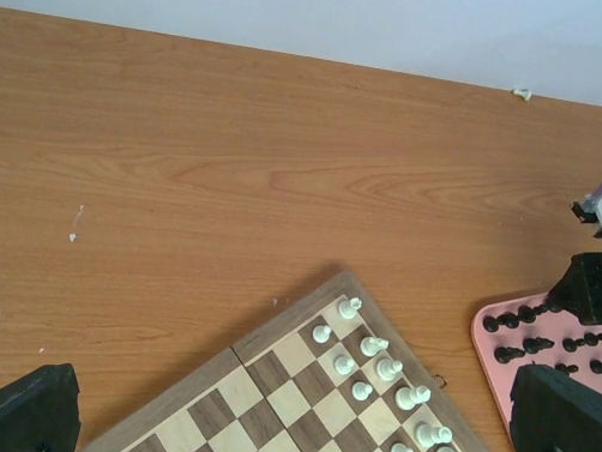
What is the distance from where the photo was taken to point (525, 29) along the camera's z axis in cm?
59.7

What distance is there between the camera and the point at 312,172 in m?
0.55

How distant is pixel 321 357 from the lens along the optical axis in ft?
1.41

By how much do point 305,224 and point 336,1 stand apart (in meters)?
0.27

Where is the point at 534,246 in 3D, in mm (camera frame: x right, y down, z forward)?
(289, 25, 585)

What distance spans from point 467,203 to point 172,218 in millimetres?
356

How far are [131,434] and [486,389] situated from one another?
34.7 centimetres

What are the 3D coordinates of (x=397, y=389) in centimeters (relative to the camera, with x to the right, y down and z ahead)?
(9.0, 15.1, 43.6)

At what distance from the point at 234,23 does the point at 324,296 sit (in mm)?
354

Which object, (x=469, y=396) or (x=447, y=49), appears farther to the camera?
(x=447, y=49)

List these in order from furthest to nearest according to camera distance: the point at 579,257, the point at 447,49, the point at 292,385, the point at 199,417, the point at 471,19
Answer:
the point at 447,49, the point at 471,19, the point at 579,257, the point at 292,385, the point at 199,417

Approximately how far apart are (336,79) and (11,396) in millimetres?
597

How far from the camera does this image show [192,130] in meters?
0.53

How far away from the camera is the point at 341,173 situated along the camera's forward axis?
55.8 centimetres

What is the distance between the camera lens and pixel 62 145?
482mm

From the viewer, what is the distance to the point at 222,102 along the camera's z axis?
1.829ft

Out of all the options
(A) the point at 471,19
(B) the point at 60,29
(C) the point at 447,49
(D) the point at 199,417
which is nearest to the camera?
(D) the point at 199,417

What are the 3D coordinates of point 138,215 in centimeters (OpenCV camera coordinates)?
(-16.4, -1.1, 47.1)

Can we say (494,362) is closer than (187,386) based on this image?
No

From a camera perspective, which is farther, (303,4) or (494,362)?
(303,4)

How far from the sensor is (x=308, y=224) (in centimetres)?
51.6

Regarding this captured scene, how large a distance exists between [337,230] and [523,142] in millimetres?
329

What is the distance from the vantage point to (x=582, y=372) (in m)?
0.52
